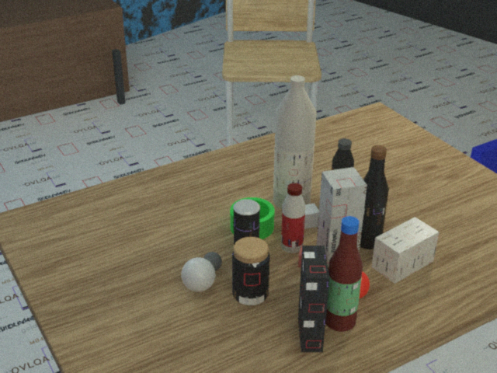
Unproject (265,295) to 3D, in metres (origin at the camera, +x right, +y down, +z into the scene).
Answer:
(0.032, 0.210, 1.389)

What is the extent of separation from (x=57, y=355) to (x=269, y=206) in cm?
55.5

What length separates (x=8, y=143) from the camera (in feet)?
11.70

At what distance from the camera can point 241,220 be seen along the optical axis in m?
1.43

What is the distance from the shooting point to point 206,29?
484.0cm

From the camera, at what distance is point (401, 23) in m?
4.96

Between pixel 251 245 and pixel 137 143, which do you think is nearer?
pixel 251 245

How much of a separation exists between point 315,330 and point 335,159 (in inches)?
18.78

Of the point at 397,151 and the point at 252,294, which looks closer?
the point at 252,294

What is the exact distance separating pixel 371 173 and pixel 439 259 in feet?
0.79

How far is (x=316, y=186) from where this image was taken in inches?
68.47

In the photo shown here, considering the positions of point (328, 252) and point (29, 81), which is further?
point (29, 81)

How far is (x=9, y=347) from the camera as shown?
243.0cm

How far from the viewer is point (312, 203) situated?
5.517 feet

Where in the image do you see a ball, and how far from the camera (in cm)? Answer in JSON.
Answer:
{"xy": [213, 259], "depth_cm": 145.2}

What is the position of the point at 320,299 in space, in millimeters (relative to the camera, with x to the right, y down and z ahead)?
(122, 191, 1221)

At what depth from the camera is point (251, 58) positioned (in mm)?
3311

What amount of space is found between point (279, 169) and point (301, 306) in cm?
41.5
